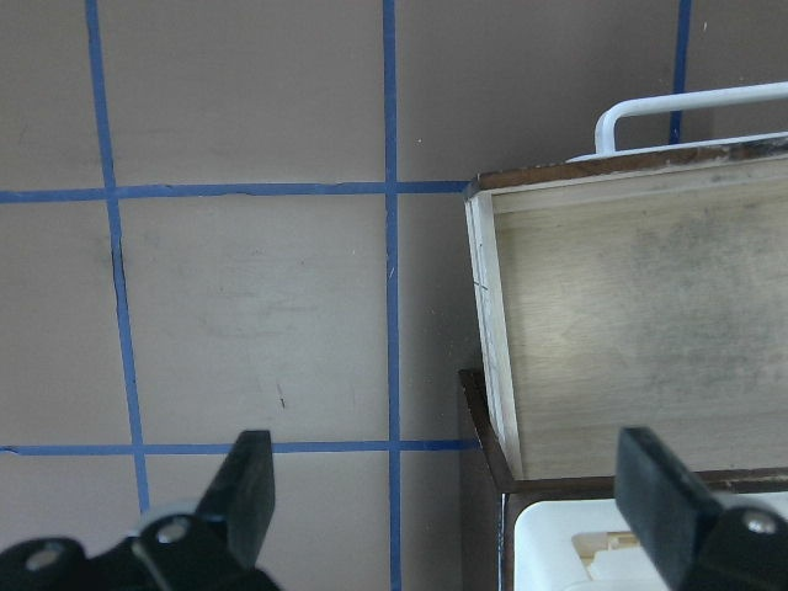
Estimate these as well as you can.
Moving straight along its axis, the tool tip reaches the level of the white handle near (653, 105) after 8 inches.
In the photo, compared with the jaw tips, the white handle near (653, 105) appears higher.
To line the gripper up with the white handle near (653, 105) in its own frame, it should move 5 inches right and 4 inches up.
